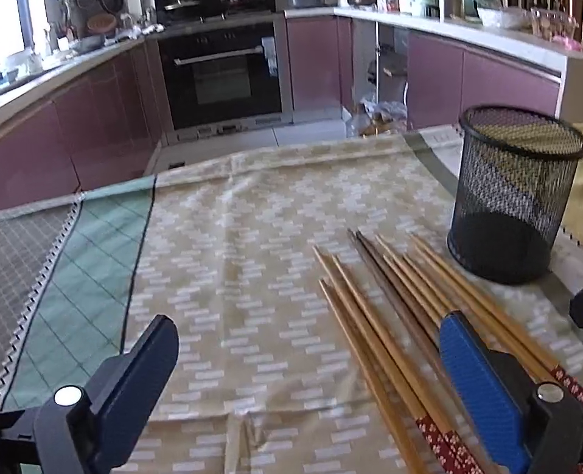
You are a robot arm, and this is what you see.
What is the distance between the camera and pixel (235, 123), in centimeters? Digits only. 245.4
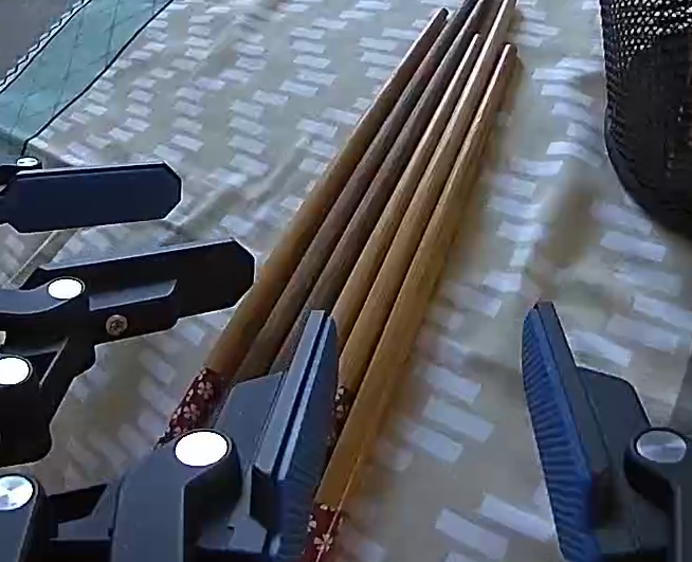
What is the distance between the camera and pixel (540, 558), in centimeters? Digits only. 11.6
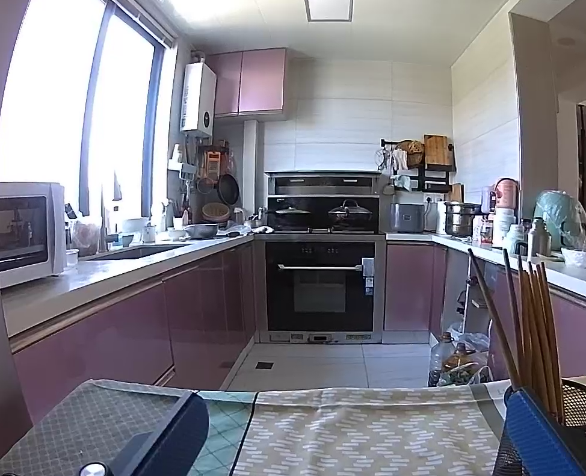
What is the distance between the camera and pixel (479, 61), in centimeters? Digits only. 218.8
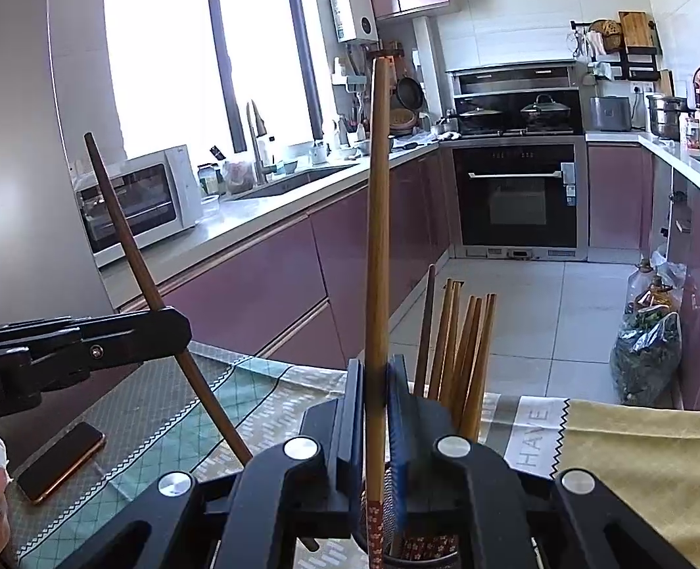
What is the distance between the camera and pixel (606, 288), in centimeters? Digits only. 187.9
